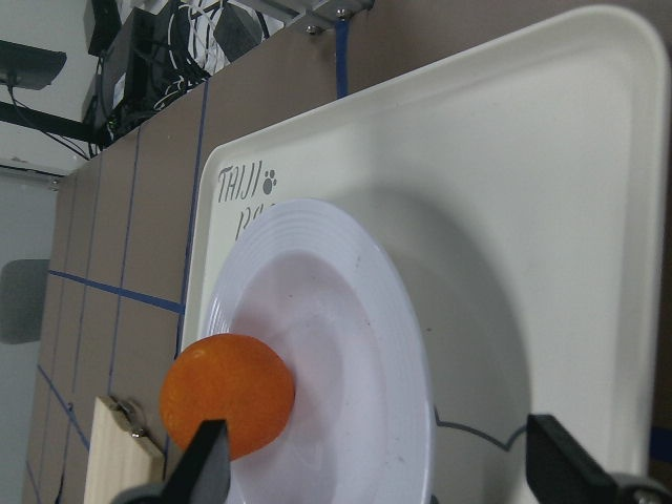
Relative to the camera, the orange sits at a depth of 10.5 in.
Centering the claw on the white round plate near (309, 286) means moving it 1.2 in to the left and 0.9 in up.
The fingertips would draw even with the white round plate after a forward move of 5.5 in.
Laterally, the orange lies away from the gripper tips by 2.8 in to the left.
